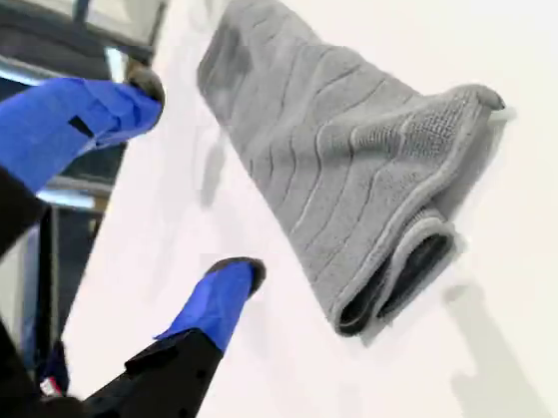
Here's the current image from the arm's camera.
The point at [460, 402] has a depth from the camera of 19cm.
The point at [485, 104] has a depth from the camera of 19cm.
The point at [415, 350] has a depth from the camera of 21cm.
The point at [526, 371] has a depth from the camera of 17cm.
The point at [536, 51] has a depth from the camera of 18cm.
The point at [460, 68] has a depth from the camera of 21cm.
